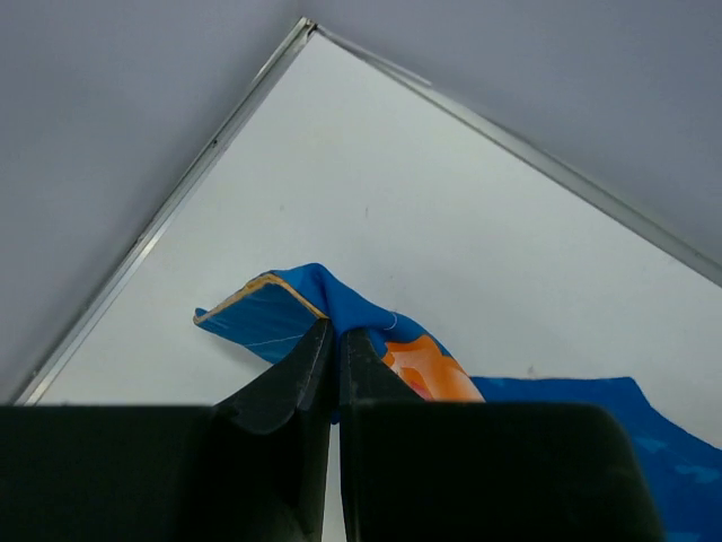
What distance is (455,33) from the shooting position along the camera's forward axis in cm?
54.0

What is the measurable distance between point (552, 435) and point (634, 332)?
0.677 meters

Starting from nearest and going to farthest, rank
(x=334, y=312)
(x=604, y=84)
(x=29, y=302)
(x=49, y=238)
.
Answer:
(x=334, y=312) → (x=49, y=238) → (x=29, y=302) → (x=604, y=84)

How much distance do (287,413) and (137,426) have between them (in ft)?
0.131

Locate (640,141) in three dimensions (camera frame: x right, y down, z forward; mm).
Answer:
(350, -169, 537)

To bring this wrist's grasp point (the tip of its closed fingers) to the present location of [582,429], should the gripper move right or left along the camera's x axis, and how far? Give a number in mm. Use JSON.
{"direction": "right", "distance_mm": 23}

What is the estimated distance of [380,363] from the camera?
10.2cm

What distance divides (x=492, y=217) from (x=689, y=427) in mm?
383

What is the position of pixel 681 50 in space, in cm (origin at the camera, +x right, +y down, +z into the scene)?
(31.5, -22.1, 42.3)

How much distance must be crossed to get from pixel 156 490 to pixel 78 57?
1.311 ft

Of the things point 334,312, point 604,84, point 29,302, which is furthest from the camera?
point 604,84

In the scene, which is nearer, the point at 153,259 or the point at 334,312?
the point at 334,312

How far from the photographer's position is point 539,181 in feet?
2.052

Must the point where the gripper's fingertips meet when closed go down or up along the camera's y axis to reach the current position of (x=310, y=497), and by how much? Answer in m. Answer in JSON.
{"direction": "down", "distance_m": 0.028}

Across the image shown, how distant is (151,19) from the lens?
0.376m

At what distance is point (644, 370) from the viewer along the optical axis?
1.931ft

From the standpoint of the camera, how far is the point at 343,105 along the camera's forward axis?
603 millimetres

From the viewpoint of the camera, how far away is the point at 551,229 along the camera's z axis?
612mm

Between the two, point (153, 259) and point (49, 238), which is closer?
point (49, 238)

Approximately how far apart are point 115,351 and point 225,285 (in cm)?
14.1

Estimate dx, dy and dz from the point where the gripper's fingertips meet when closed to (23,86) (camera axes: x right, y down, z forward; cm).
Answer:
(-22.5, -14.9, 15.1)

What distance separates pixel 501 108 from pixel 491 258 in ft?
0.693

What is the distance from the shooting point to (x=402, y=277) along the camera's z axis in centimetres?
56.0

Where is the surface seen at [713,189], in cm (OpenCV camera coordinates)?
(44.4, -11.1, 54.1)

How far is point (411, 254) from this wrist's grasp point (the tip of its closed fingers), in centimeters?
43.0

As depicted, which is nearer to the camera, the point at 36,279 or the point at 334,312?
the point at 334,312

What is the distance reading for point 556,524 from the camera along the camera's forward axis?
0.095ft
